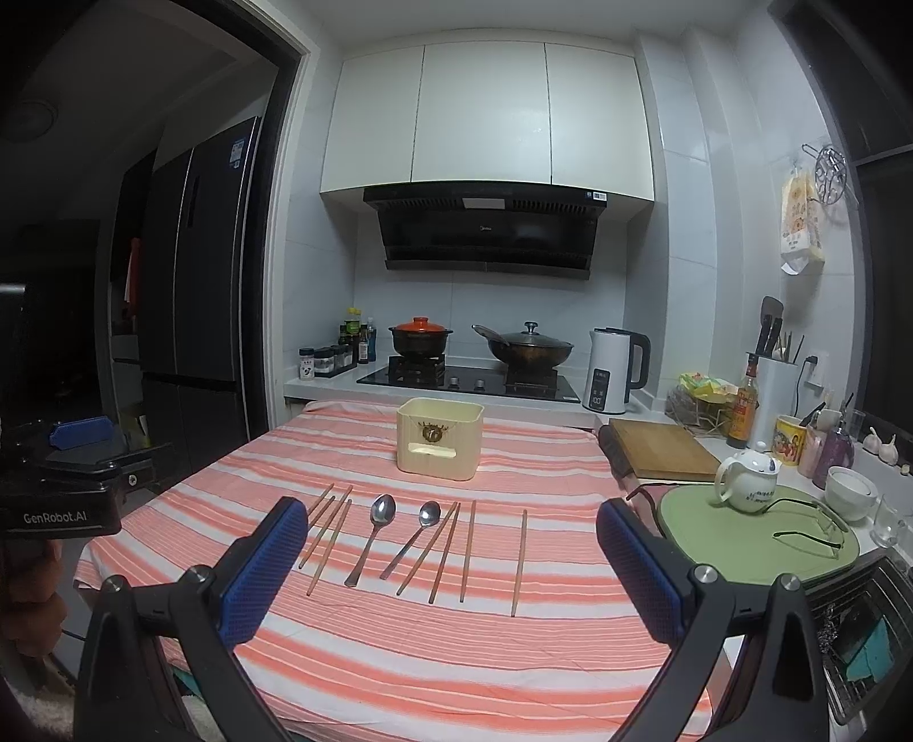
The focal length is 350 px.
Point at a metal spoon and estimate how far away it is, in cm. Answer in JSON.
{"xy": [385, 505], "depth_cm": 54.3}
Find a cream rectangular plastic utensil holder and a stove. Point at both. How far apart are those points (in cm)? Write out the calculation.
Cream rectangular plastic utensil holder: at (439, 434), depth ~ 66.8 cm
Stove: at (416, 374), depth ~ 130.0 cm
Difference across the image ~ 18.1 cm
Depth difference = 130.0 - 66.8 = 63.2 cm
Distance = sqrt(difference across the image**2 + depth difference**2) = sqrt(18.1**2 + 63.2**2) = 65.7 cm
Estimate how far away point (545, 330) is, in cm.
150.8
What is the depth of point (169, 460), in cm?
13.5
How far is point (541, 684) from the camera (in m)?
0.247
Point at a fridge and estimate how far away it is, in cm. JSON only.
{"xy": [188, 307], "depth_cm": 111.1}
